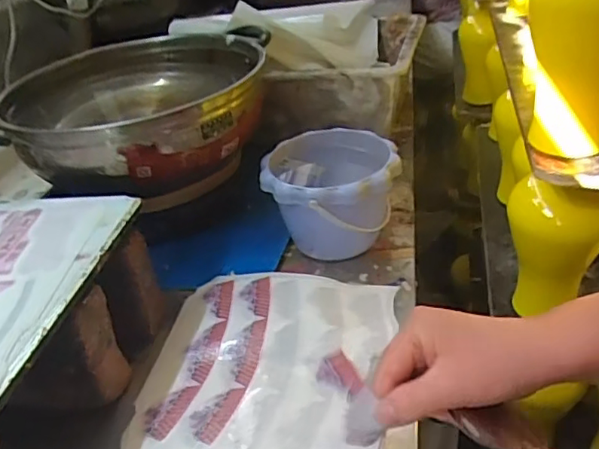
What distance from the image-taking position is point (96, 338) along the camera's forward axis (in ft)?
1.642

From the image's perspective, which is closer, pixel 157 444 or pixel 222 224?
pixel 157 444

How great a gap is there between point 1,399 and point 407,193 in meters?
0.563

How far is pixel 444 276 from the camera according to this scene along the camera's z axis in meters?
1.195

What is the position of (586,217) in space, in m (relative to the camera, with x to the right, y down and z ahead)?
(0.276, -0.007, 0.553)

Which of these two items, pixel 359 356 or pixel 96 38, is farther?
pixel 96 38

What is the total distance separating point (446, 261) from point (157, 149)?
739 mm

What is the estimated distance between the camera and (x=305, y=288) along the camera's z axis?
62.9cm

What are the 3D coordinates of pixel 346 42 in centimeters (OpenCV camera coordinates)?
(8.7, -34.0, 107.5)

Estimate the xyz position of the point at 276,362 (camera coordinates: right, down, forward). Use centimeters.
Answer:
(-2.2, 13.4, 55.6)

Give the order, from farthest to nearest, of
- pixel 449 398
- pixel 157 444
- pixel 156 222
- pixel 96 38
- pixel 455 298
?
pixel 96 38, pixel 455 298, pixel 156 222, pixel 157 444, pixel 449 398

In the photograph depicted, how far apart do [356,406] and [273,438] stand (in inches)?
5.53

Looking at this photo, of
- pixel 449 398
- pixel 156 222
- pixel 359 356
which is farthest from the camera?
pixel 156 222

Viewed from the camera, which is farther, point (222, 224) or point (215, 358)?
point (222, 224)

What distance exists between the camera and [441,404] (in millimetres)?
365

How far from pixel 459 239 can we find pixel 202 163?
70.0 centimetres

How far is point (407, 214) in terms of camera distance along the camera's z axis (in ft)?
2.481

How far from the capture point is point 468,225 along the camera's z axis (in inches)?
50.84

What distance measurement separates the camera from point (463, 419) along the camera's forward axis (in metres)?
0.356

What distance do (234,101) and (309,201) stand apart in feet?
0.545

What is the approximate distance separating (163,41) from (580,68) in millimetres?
662

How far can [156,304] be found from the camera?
24.09 inches

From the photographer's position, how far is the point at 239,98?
0.675 m
